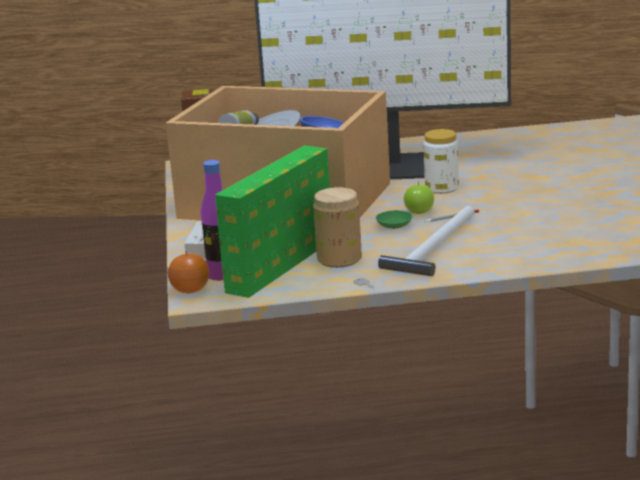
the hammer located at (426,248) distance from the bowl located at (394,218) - 0.7 ft
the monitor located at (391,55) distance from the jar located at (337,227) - 2.1 ft
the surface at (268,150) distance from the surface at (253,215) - 1.1 ft
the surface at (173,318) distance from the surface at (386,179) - 2.5 ft
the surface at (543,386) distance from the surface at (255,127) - 5.5 ft
